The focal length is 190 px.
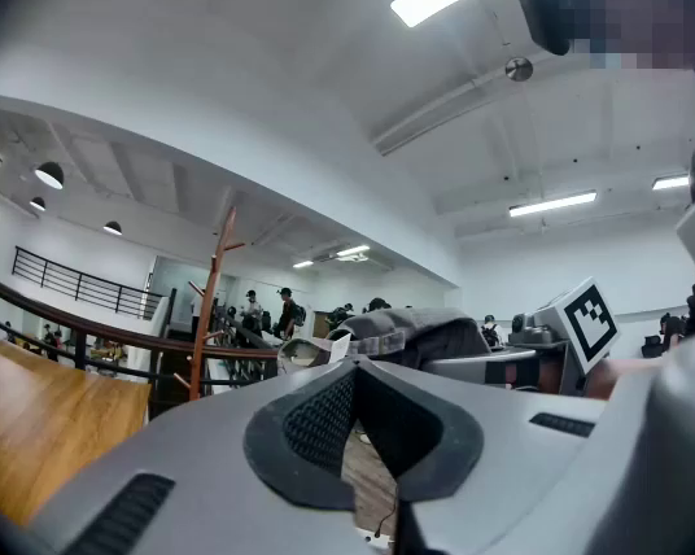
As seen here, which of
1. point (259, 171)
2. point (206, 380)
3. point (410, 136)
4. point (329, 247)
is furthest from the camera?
point (329, 247)

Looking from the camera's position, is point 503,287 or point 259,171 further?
point 503,287

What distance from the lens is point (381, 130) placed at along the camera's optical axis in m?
1.775

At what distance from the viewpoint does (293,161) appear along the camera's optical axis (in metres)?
1.237

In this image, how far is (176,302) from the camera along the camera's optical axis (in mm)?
4460

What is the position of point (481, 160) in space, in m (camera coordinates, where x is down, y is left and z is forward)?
(-1.347, -1.538, 1.743)

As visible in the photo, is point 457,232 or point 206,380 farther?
point 457,232

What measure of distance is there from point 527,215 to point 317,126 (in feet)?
9.819

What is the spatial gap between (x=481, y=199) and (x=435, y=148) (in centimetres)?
100.6

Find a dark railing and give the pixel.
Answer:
(90, 324)

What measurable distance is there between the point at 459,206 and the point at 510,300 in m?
1.649

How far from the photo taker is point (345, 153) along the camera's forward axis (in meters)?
1.574

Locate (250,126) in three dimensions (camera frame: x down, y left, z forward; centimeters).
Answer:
(-100.5, 66.5, 103.9)

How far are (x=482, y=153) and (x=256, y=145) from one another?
225.1cm

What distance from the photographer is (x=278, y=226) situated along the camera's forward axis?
4.117m

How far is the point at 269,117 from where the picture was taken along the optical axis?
112.3 centimetres

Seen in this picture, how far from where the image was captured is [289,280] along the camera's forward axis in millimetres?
5832

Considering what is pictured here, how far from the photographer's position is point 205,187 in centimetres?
321.2
